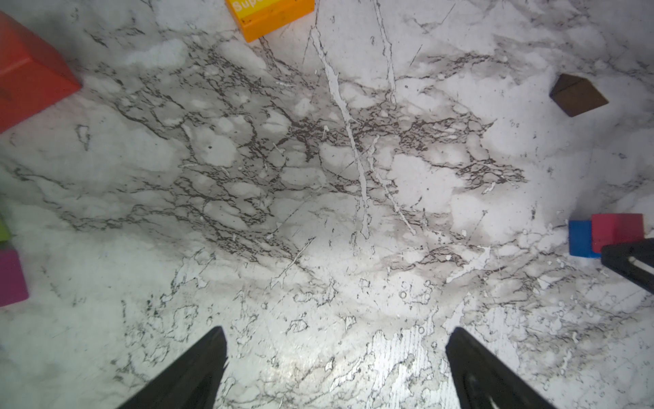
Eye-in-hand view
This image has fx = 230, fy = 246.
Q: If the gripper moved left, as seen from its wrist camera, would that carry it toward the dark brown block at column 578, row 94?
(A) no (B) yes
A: A
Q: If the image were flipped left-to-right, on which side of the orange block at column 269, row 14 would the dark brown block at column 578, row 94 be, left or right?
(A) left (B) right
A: A
